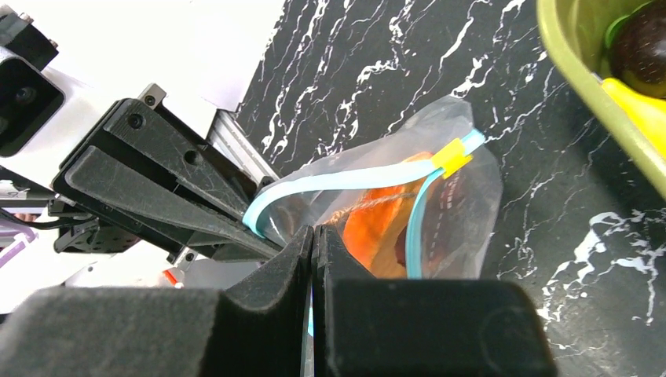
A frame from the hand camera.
Pixel (102, 162) or pixel (382, 26), which one's closer?
1. pixel (102, 162)
2. pixel (382, 26)
1

Pixel (12, 121) is it farther from camera than pixel (159, 258)?
1. Yes
2. No
2

Who's closer to the camera, pixel (642, 79) or pixel (645, 317)?
1. pixel (645, 317)
2. pixel (642, 79)
2

Estimate depth: pixel (337, 106).
1. 11 centimeters
2. 23 centimeters
3. 50 centimeters
3

